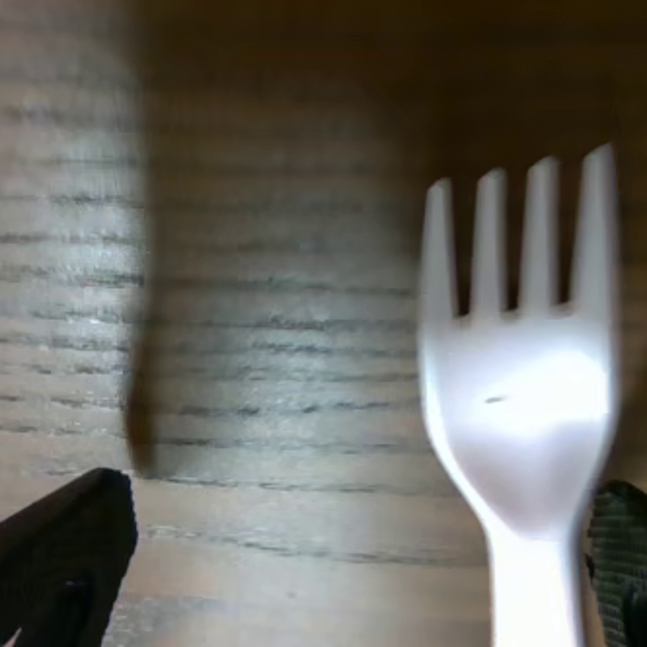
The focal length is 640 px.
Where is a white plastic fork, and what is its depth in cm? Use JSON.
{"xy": [515, 367], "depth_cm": 8.5}
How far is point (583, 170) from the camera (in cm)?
7.4
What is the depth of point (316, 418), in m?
0.095
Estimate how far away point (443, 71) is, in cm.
6.9
